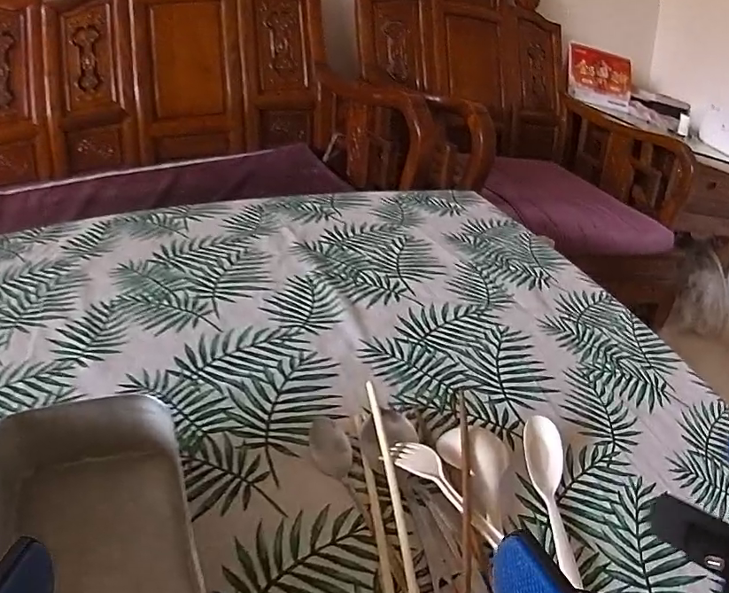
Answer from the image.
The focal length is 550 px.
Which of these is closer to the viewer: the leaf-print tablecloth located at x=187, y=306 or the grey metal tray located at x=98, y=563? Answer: the grey metal tray
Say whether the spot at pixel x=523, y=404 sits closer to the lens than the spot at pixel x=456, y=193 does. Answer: yes
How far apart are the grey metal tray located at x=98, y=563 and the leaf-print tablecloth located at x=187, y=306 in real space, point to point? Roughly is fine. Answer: 286 mm
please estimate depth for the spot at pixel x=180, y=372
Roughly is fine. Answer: 420 mm
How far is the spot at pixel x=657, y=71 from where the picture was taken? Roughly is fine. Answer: 1799 mm
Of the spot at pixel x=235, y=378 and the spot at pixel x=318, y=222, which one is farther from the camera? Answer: the spot at pixel x=318, y=222
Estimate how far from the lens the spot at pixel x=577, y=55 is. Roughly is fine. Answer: 1604 mm
